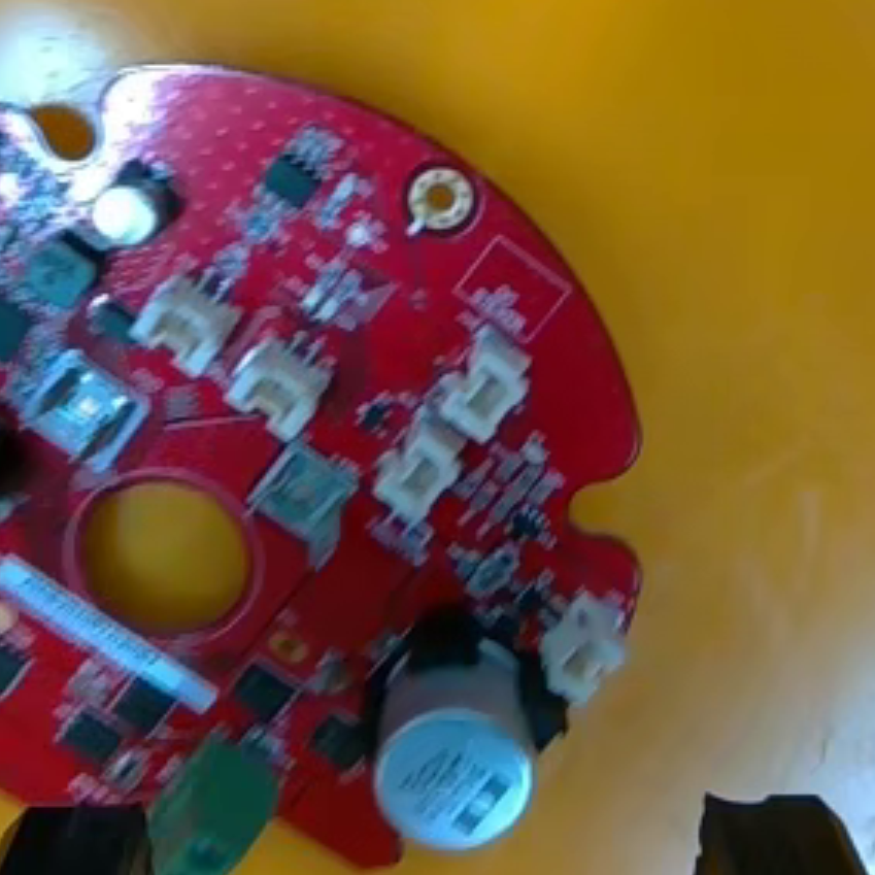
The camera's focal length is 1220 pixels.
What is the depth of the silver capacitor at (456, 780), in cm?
11.9
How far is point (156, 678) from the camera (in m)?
0.14
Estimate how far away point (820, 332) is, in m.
0.14
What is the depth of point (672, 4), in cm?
13.6
